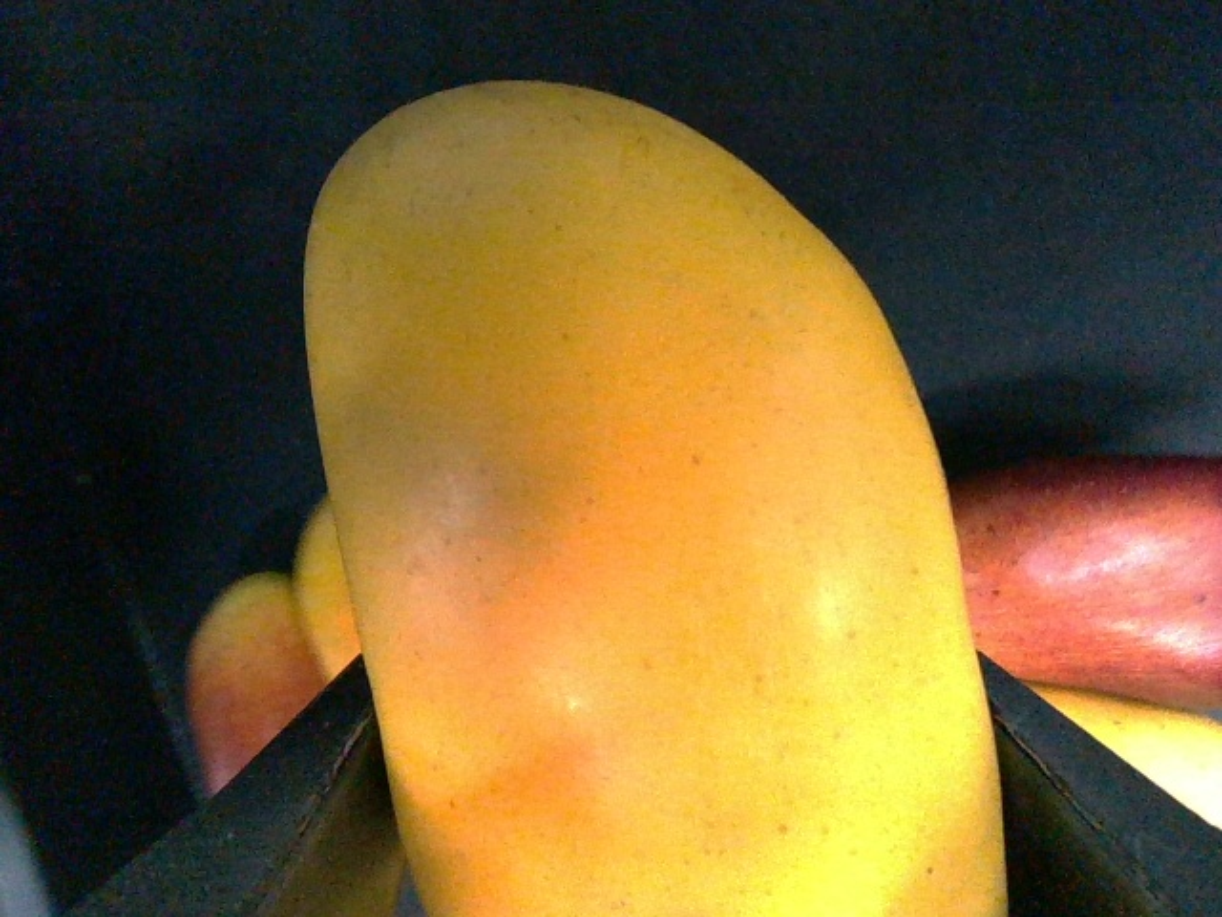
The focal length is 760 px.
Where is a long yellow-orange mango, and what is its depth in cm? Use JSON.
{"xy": [631, 516], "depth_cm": 6.2}
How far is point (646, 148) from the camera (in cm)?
7.0
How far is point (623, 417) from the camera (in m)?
0.063
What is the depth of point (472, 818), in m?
0.065
